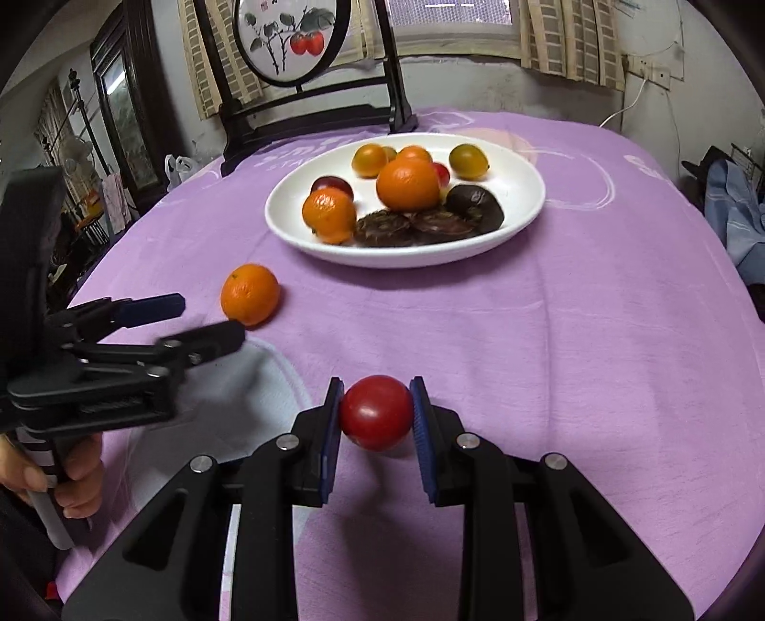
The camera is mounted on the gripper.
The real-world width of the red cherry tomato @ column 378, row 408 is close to 2.9 cm.
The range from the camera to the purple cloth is 13.6 cm.
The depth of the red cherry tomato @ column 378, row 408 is 10.1 cm.
